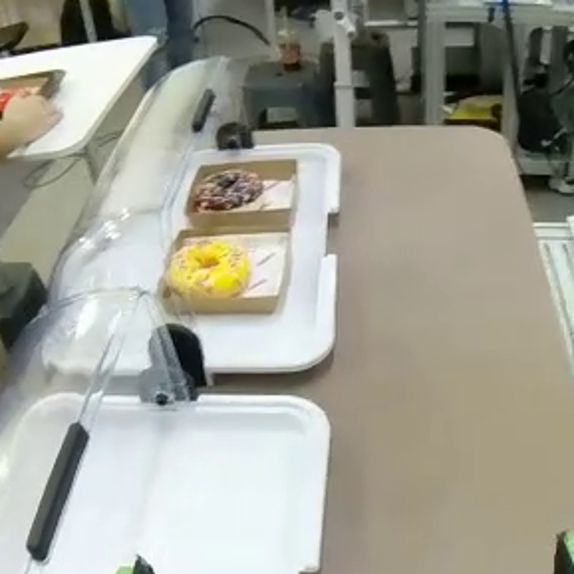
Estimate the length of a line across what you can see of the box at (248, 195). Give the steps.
True size ≈ 14.2 cm
Edges: (187, 197), (294, 194)
Size in the image = √((294 − 187)² + (197 − 194)²) = 107 px
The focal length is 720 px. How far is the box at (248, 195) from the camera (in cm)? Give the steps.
Depth = focal length × true size / size in the image = 720 × 14.2 / 107 = 95.6 cm
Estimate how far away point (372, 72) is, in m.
2.513
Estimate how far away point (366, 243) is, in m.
0.870
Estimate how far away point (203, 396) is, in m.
0.677
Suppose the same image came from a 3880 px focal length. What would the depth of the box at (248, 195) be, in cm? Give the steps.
Depth = focal length × true size / size in the image = 3880 × 14.2 / 107 = 514.9 cm
